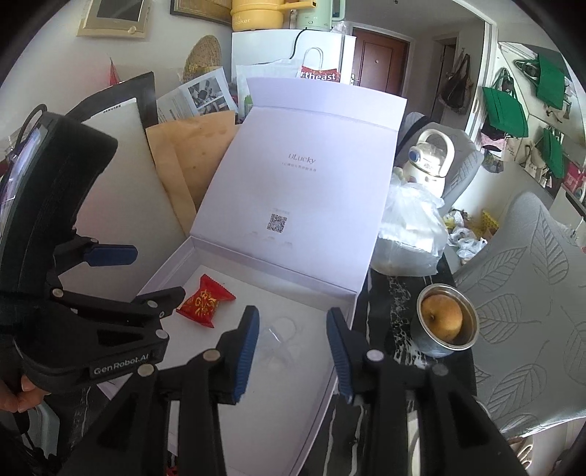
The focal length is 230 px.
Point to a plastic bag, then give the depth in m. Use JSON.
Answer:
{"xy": [410, 234], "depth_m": 0.255}

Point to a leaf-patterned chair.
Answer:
(531, 293)

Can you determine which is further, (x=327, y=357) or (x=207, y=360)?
(x=327, y=357)

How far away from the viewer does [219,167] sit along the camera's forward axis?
0.940 ft

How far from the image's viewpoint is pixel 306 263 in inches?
9.69

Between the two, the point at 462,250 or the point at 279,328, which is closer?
the point at 279,328

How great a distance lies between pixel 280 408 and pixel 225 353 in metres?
0.166

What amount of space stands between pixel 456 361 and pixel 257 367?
0.270 m

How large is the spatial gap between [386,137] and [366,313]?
0.239 meters

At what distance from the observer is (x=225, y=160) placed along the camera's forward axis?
28.7 cm

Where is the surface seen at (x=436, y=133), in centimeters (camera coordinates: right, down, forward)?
(27.9, -22.9, 32.1)

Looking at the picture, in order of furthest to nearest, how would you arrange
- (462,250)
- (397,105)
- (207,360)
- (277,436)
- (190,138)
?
(462,250)
(190,138)
(397,105)
(277,436)
(207,360)

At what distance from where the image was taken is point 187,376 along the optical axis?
62 millimetres

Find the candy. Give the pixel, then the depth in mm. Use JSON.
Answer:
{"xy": [205, 300], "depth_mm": 242}

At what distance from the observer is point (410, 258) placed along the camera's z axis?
271mm

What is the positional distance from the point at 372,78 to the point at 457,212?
2669 millimetres

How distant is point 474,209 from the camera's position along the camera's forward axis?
1617 millimetres

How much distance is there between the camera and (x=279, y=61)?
45.3 centimetres

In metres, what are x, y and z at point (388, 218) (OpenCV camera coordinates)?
(0.123, -0.045, 0.264)

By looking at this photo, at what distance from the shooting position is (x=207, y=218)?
0.276 m

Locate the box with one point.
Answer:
(344, 308)
